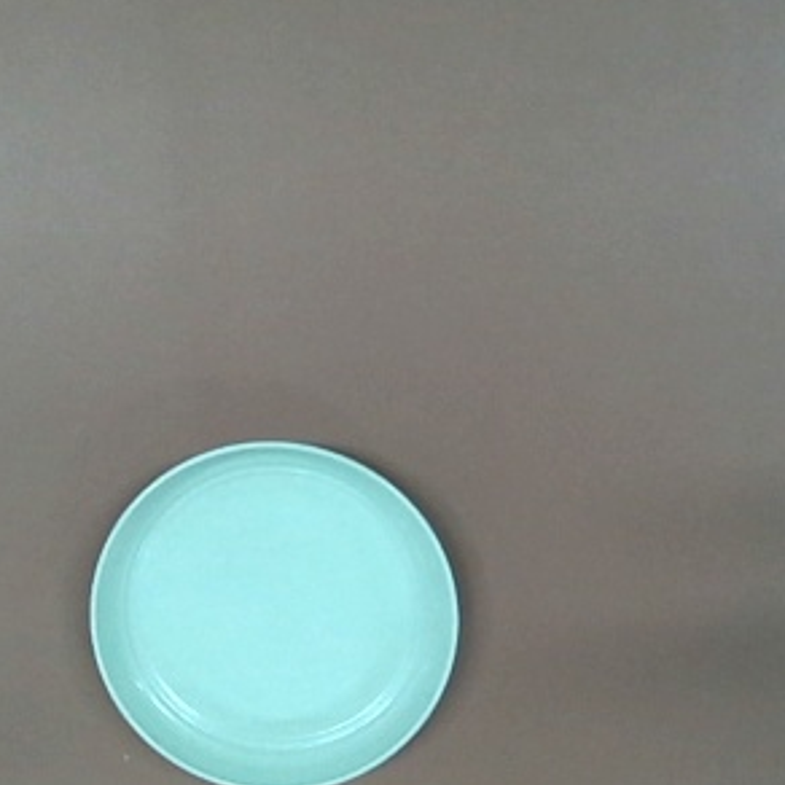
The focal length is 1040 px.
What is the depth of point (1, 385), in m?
0.567
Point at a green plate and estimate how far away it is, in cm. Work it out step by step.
Position in the image: (278, 616)
Edge pixels: (145, 489), (401, 745)
Size in the image = √((401 - 145)² + (745 - 489)²) = 362 px
True size ≈ 19.9 cm
Depth = focal length × true size / size in the image = 1040 × 19.9 / 362 = 57.2 cm
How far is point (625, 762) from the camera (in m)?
0.597
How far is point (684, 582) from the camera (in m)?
0.575
